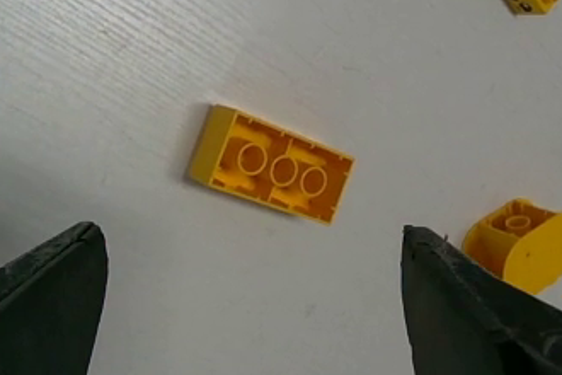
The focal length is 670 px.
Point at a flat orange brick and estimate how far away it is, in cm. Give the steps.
Position in the image: (273, 162)
Endpoints: (198, 139), (343, 194)
Apparent span = sqrt((343 - 198)^2 + (194 - 139)^2) = 155 px
Physical span: about 6.9 cm
Distance from the camera = focal length * physical span / apparent span = 670 * 6.9 / 155 = 29.8 cm
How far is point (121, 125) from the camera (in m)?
0.259
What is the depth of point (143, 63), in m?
0.259
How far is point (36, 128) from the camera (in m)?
0.244
